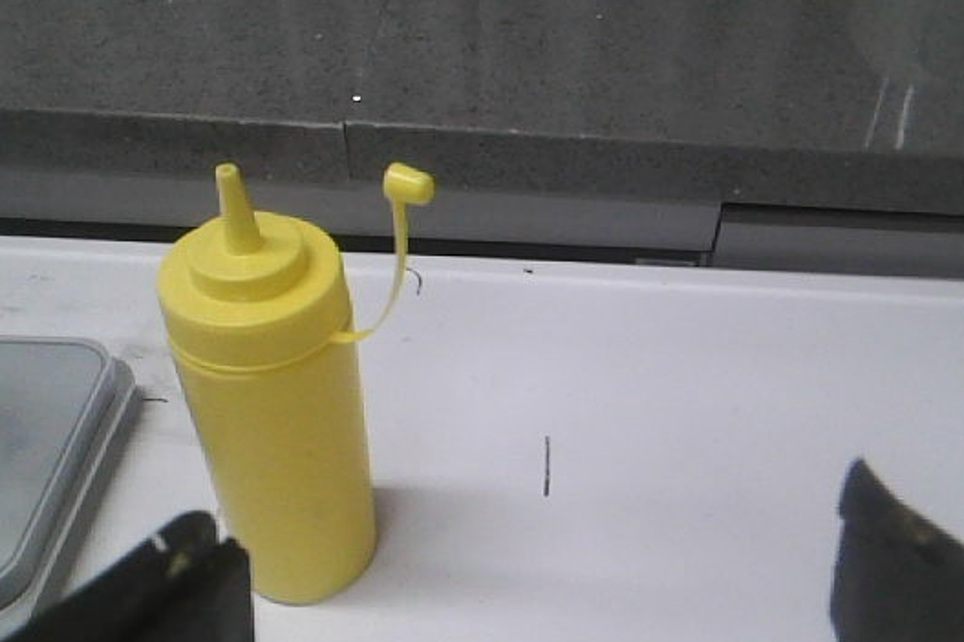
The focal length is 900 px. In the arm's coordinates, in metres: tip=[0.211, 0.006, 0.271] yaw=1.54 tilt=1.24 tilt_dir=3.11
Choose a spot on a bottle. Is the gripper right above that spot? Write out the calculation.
Bottle: at (253, 288)
Going straight down, the gripper lands: below the picture
Error right in the picture ≈ -0.087 m
Error up in the picture ≈ 0.158 m
Picture right, in the arm's axes = (cos(yaw), sin(yaw)) = (cos(1.54), sin(1.54)) = (0.031, 1.000)
Picture up, in the arm's axes = (-sin(yaw), cos(yaw)) = (-1.000, 0.031)
Move = error right * picture right + error up * picture up = -0.087 * (0.031, 1.000) + 0.158 * (-1.000, 0.031) = (-0.161, -0.082) m
Target = tip + move = (0.211, 0.006) + (-0.161, -0.082) = (0.050, -0.076) m
Length of the move = sqrt((-0.161)^2 + (-0.082)^2) = 0.181 m
Lined up (within 0.02 m)? 0.181 >= 0.02, so no
